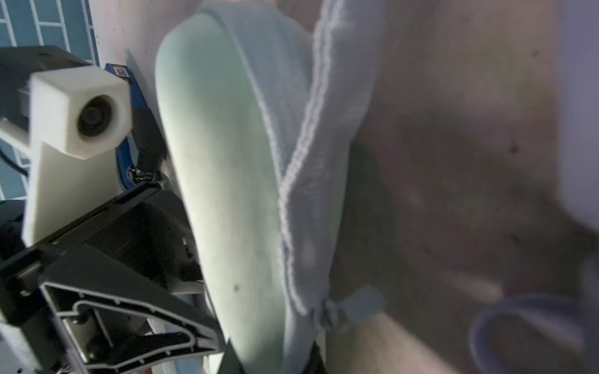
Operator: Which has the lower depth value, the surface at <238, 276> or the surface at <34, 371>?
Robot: surface at <238, 276>
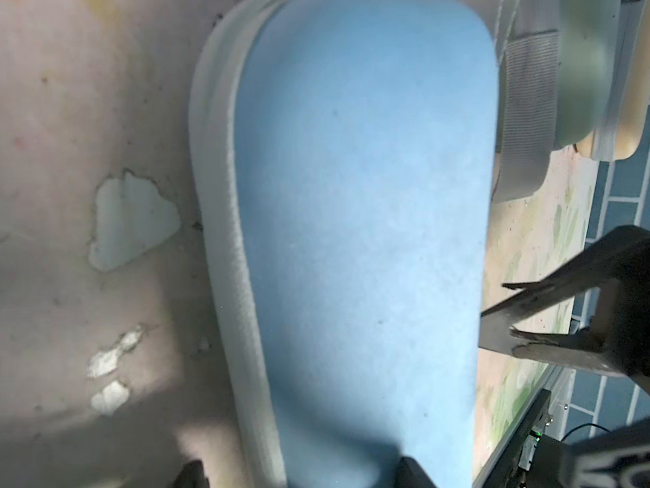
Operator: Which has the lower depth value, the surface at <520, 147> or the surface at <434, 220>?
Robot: surface at <434, 220>
